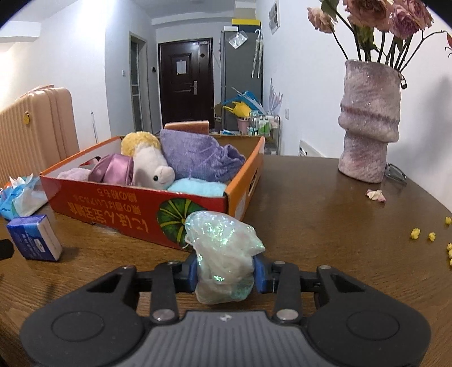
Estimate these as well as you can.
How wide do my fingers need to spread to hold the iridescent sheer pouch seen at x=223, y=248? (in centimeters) Maybe 4.0 centimeters.
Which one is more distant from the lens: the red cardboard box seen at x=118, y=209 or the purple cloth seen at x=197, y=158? The purple cloth, by depth.
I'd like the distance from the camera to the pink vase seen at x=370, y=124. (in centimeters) Somewhere near 29.2 centimeters.
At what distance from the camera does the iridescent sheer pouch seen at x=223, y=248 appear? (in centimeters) 11.6 centimeters, roughly.
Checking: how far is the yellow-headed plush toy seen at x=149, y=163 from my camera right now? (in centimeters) Depth: 25.1 centimeters.
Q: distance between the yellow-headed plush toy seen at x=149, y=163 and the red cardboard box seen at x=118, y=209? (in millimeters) Around 76 millimeters, point to point.
